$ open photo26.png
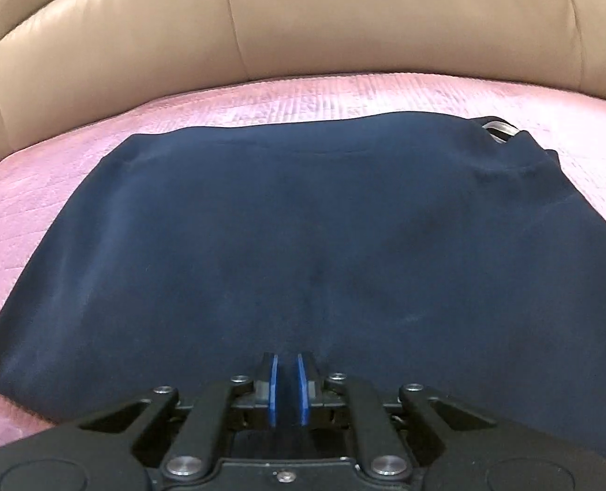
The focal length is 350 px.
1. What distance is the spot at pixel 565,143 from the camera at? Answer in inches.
I'd say 13.7 inches.
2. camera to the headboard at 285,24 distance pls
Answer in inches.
Somewhere near 19.8 inches.
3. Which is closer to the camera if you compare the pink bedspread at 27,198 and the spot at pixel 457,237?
The spot at pixel 457,237, it seems.
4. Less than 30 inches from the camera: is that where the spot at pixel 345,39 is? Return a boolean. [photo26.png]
true
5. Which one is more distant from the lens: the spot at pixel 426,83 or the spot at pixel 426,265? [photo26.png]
The spot at pixel 426,83 is further away.
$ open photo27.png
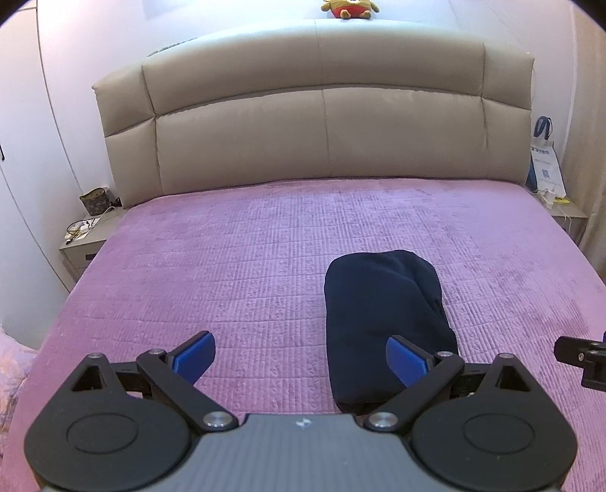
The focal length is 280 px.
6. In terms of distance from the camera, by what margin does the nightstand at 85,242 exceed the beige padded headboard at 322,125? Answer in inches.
Around 7.3 inches, I think.
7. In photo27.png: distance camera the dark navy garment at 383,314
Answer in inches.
Somewhere near 17.0 inches.
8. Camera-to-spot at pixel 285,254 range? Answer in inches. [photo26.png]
Somewhere near 8.3 inches.
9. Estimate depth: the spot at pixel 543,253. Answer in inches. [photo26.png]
It's roughly 7.5 inches from the lens.
